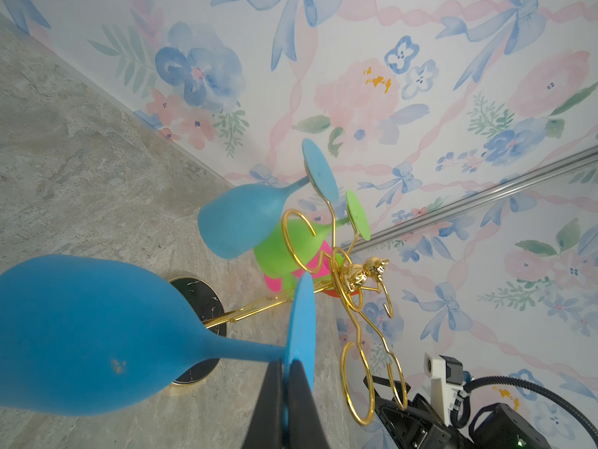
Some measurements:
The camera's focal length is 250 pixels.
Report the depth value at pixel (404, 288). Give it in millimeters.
I'd estimate 914 mm.
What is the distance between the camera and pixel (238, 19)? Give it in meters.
Roughly 0.41 m.
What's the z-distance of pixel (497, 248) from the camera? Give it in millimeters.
Roughly 818 mm from the viewpoint.
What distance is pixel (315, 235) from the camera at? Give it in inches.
15 in, roughly.
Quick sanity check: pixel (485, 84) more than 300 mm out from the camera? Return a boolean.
true
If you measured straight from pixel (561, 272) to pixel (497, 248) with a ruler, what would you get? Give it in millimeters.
roughly 144 mm
